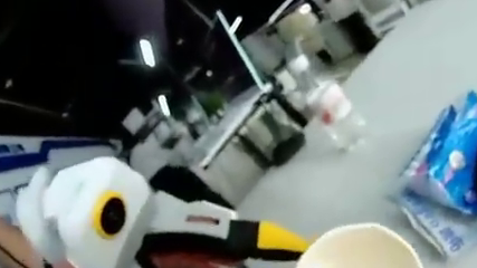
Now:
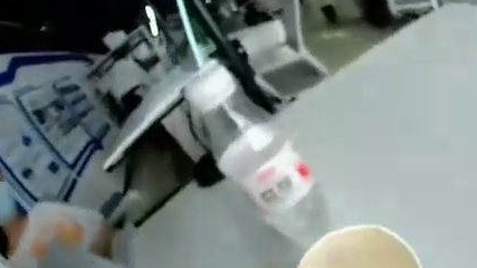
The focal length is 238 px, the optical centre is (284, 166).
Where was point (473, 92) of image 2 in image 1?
[428, 52]
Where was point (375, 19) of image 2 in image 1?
[365, 48]
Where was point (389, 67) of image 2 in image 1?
[378, 64]
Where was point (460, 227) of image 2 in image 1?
[435, 100]
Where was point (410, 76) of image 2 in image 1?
[391, 62]
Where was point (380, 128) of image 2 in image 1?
[381, 90]
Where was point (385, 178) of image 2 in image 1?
[391, 104]
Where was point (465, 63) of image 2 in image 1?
[422, 40]
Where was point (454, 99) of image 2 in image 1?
[418, 60]
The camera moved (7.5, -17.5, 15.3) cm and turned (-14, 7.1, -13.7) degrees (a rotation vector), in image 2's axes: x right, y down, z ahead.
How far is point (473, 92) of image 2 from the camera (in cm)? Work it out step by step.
Match in image 1: (428, 52)
Lens distortion: too large to triangulate
Depth: about 24.5 cm
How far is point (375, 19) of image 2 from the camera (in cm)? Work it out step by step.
Match in image 1: (365, 48)
Lens distortion: too large to triangulate
Depth: about 272.0 cm
